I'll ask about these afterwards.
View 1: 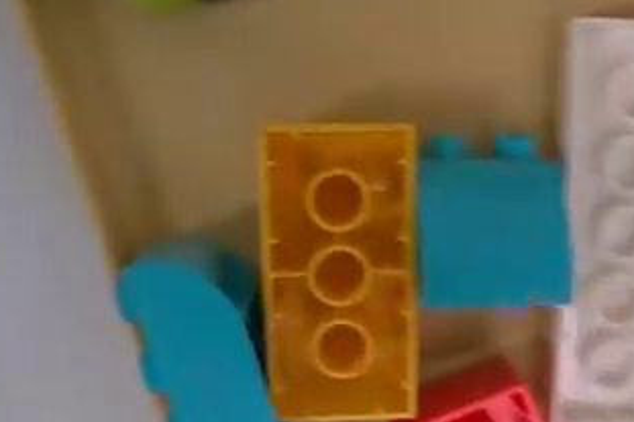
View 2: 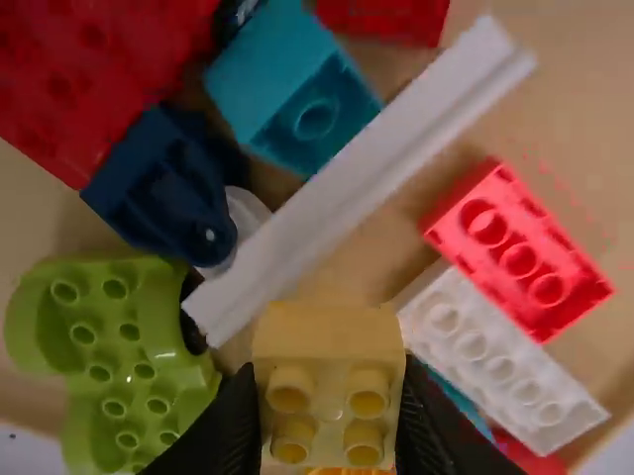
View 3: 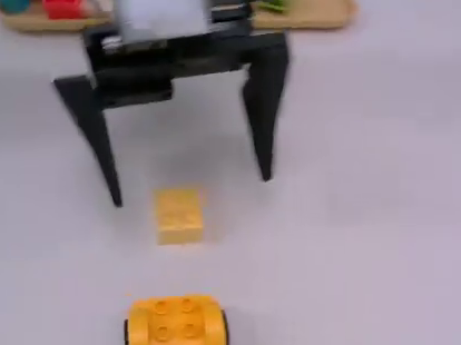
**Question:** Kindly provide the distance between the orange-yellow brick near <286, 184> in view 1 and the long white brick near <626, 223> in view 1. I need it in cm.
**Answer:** My estimate is 7.8 cm.

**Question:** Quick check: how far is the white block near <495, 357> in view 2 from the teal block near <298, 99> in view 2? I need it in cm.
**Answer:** That's roughly 11.0 cm.

